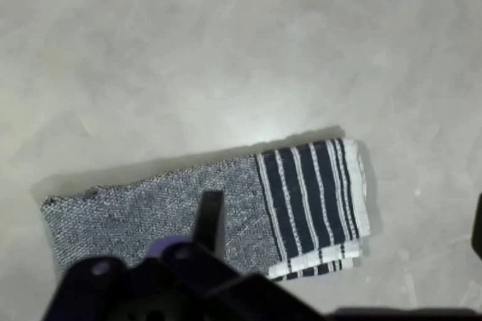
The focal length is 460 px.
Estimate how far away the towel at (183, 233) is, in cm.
47.6
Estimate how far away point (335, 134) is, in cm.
52.8
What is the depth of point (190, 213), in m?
0.47
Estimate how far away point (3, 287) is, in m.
0.48
